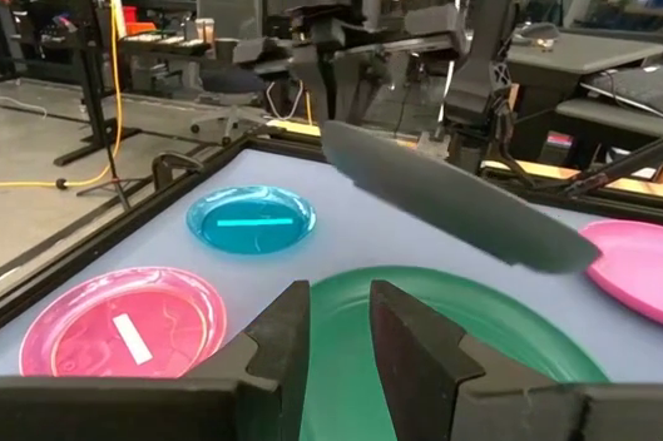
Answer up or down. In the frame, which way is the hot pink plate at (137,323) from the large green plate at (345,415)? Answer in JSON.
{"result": "up"}

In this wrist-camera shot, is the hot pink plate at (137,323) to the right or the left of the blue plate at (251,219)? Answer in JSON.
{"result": "left"}

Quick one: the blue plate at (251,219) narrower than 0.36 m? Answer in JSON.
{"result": true}

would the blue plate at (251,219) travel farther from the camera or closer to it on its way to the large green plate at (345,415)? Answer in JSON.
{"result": "closer"}

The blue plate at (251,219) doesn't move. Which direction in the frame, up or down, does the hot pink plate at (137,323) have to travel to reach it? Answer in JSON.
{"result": "up"}

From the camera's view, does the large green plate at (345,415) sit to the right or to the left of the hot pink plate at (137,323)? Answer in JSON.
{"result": "right"}

